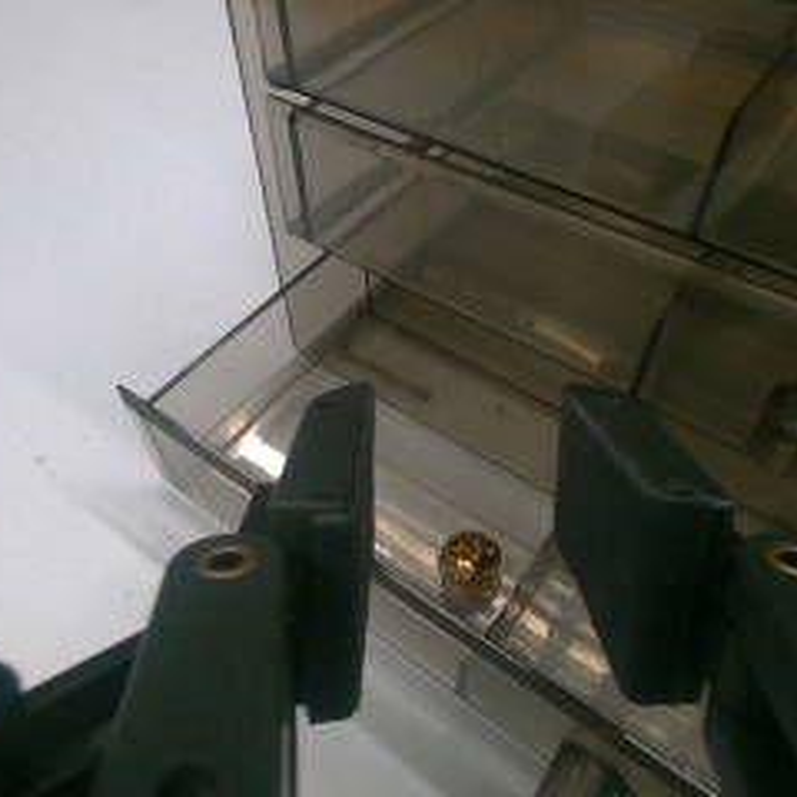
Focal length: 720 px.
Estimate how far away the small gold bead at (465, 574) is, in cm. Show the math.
Real span: about 1.1 cm
Edges: (440, 574), (499, 574)
Apparent span = 499 - 440 = 59 px
Depth = focal length * real span / apparent span = 720 * 1.1 / 59 = 13.4 cm
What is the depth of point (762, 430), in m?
0.100
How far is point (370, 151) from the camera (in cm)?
12.2
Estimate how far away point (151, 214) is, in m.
0.225
